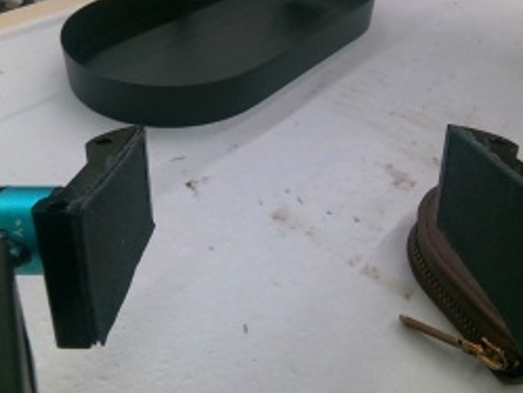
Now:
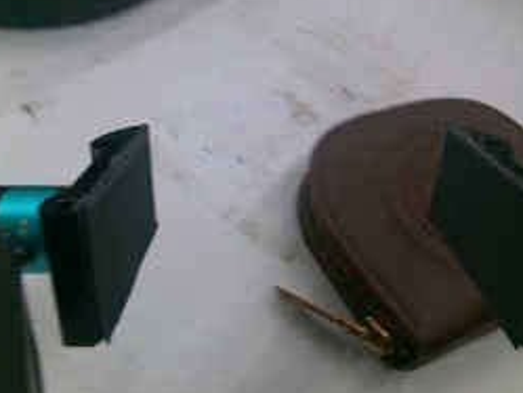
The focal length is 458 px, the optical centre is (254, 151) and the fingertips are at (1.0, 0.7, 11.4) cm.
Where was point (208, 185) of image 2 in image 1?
[334, 239]
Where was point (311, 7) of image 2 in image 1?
[397, 94]
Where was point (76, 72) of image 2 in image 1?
[219, 156]
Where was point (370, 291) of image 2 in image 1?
[482, 314]
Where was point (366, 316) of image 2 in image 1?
[480, 336]
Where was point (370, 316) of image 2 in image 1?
[484, 336]
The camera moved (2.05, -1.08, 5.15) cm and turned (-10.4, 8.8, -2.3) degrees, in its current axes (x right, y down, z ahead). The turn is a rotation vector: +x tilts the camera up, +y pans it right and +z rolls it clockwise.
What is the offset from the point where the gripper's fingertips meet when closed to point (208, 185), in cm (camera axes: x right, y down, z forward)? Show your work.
Match in image 1: (334, 239)
Lens distortion: small
Corrected for the turn = (334, 239) rotated by (10.4, -8.8, 2.3) degrees = (260, 156)
Parallax in x = 260 − 208 = 52 px
Pixels from centre = 260 − 254 = 6 px
Depth = (focal length × move right − pixels from centre × move ahead) ÷ parallax = (458 × 2.05 − 6 × 5.15) ÷ 52 = (938.9 − 30.9) ÷ 52 = 908 ÷ 52 = 17.5 cm
Right of the camera = (x − centre x) × depth ÷ focal length = (208 − 254) × 17.5 ÷ 458 = -1.8 cm
Down from the camera = (y − centre y) × depth ÷ focal length = (185 − 151) × 17.5 ÷ 458 = 1.3 cm
From the fingertips = (right, down, depth) − fingertips = (-1.8, 1.3, 17.5) − (1.0, 0.7, 11.4) = (-2.8, 0.6, 6.1) cm
Would closing now pinch that exact spot? no
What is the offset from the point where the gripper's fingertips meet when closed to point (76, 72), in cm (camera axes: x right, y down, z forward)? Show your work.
Match in image 1: (219, 156)
Lens distortion: small
Corrected for the turn = (219, 156) rotated by (10.4, -8.8, 2.3) degrees = (147, 68)
Parallax in x = 147 − 76 = 71 px
Pixels from centre = 147 − 254 = -107 px
Depth = (focal length × move right − pixels from centre × move ahead) ÷ parallax = (458 × 2.05 − (-107) × 5.15) ÷ 71 = (938.9 − (-551.05)) ÷ 71 = 1489.95 ÷ 71 = 21.0 cm
Right of the camera = (x − centre x) × depth ÷ focal length = (76 − 254) × 21.0 ÷ 458 = -8.2 cm
Down from the camera = (y − centre y) × depth ÷ focal length = (72 − 151) × 21.0 ÷ 458 = -3.6 cm
From the fingertips = (right, down, depth) − fingertips = (-8.2, -3.6, 21.0) − (1.0, 0.7, 11.4) = (-9.2, -4.3, 9.6) cm
Would closing now pinch that exact spot? no
